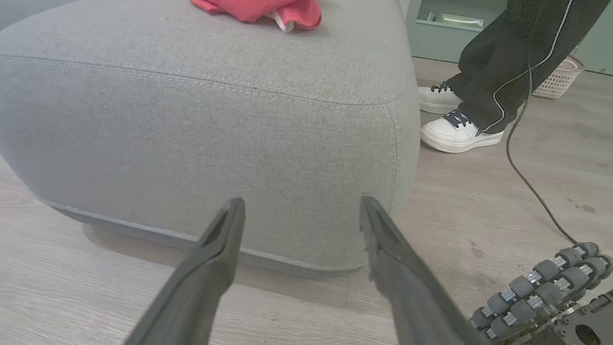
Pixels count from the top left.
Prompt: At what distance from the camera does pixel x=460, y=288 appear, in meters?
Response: 0.506 meters from the camera.

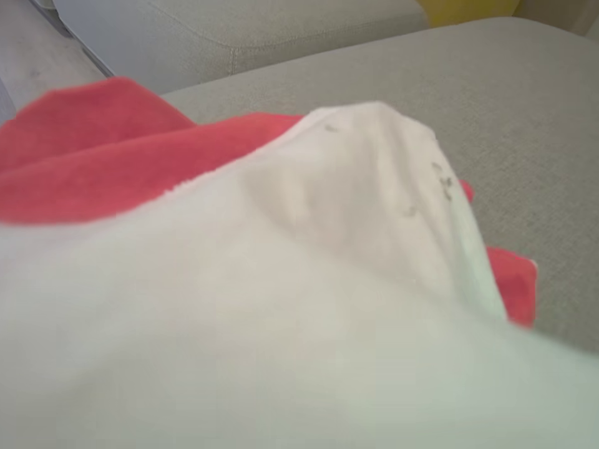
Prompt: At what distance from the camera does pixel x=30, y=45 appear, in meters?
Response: 1.159 meters from the camera.

